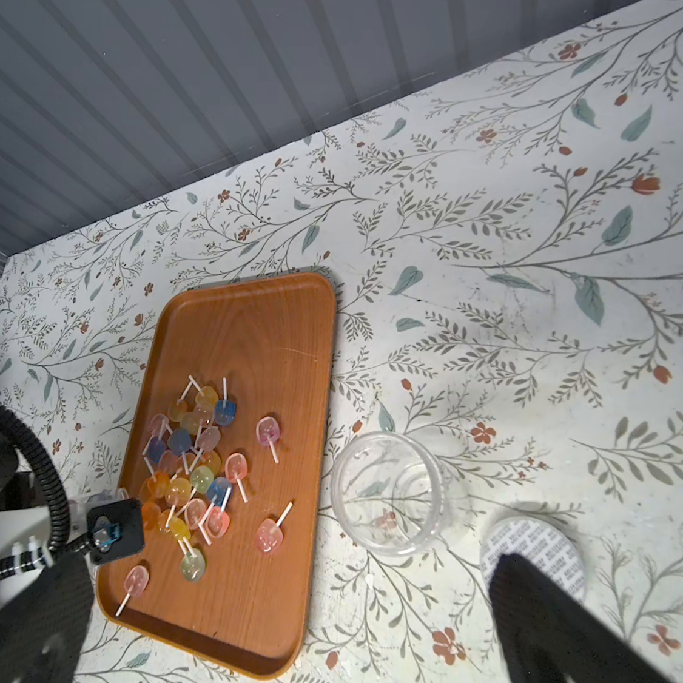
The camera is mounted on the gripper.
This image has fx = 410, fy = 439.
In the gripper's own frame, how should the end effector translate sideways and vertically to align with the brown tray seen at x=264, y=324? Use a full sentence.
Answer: Aligning the claw with the brown tray seen at x=264, y=324 in the gripper's frame takes 3.5 cm left and 7.2 cm down.
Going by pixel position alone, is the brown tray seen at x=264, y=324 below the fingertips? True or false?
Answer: False.
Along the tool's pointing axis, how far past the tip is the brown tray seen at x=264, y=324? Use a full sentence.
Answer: The gripper's remaining advance to be level with the brown tray seen at x=264, y=324 is 30.4 cm.
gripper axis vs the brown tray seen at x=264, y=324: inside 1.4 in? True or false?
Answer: False.
